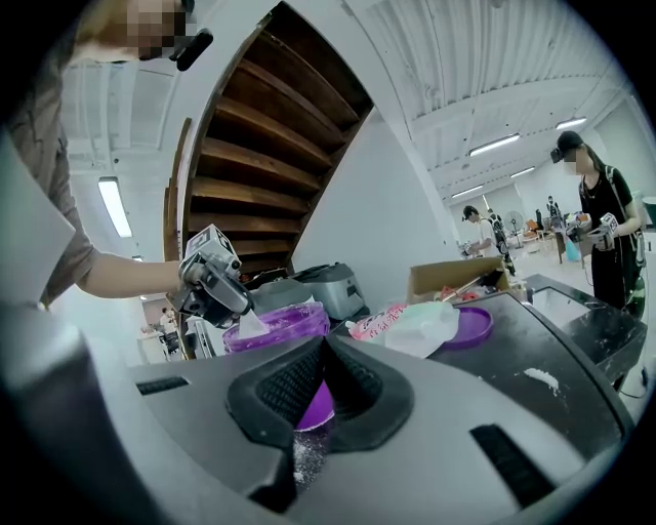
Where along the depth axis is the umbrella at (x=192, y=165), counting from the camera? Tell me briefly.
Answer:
I can't spot any umbrella.
